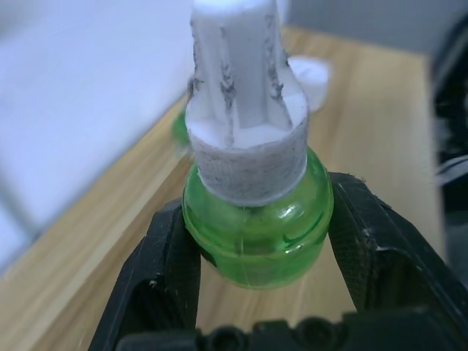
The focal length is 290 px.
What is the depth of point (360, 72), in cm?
36.5
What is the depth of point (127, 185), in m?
0.24
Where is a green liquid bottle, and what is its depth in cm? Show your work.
Position in the image: (262, 248)
Opposite edges: (189, 231), (331, 212)
Size in pixels = √((331 - 189)² + (231 - 212)²) = 143 px
Real size ≈ 3.8 cm
Depth = focal length × real size / size in pixels = 290 × 3.8 / 143 = 7.7 cm
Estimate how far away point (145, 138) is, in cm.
28.3
